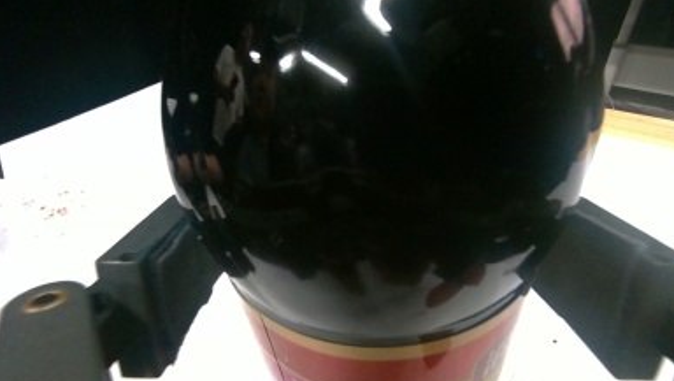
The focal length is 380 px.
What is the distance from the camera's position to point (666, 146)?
34.2 cm

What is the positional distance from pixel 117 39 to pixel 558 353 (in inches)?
41.27

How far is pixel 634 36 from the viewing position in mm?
1302

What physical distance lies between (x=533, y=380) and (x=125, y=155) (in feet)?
1.231

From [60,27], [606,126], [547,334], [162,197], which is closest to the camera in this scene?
[547,334]

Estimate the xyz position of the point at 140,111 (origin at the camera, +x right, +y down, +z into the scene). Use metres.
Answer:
(-0.231, -0.093, 0.451)

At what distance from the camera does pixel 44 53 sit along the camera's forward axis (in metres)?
0.798

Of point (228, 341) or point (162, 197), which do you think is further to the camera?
point (162, 197)

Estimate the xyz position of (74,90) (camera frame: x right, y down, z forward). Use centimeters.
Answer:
(-59.2, -22.6, 86.0)

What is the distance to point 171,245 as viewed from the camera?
0.246 feet

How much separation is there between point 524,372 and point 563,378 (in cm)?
1.7

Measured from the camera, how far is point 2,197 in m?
0.330

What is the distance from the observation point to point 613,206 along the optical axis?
0.258m

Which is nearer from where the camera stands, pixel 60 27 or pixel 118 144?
pixel 118 144

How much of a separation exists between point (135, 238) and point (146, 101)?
0.462 m

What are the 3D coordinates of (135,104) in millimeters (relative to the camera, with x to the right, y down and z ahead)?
(-246, -105, 468)

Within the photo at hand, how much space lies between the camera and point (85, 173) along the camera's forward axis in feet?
1.147

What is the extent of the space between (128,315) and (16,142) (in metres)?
0.466

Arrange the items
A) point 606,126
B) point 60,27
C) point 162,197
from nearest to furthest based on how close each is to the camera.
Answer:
point 162,197, point 606,126, point 60,27

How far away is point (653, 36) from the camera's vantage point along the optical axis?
1306mm

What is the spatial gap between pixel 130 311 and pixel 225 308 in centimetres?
15.7

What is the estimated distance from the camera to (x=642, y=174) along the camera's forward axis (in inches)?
11.16

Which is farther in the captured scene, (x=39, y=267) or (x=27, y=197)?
(x=27, y=197)
